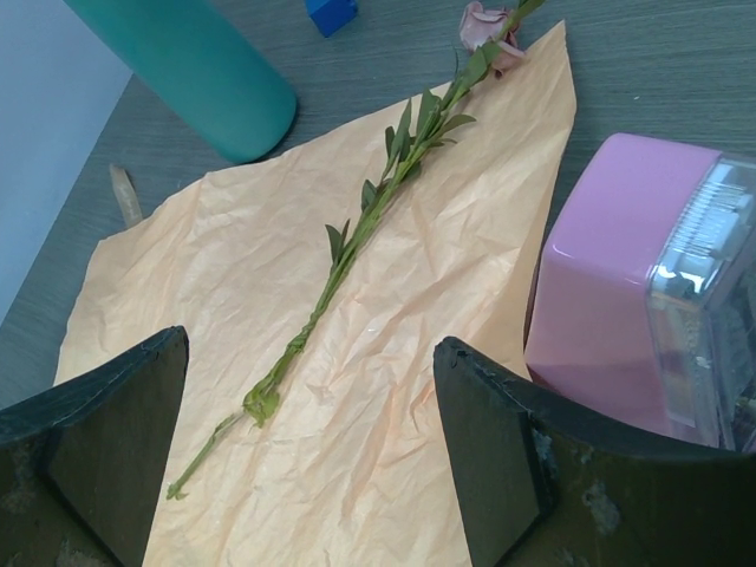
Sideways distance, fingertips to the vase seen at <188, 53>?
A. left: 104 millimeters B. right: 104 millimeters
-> A
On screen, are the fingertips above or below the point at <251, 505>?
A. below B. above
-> B
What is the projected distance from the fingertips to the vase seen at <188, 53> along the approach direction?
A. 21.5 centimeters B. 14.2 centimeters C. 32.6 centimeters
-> C
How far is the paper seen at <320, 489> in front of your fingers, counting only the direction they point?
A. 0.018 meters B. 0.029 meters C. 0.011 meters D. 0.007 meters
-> B
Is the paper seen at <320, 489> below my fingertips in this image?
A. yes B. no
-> A
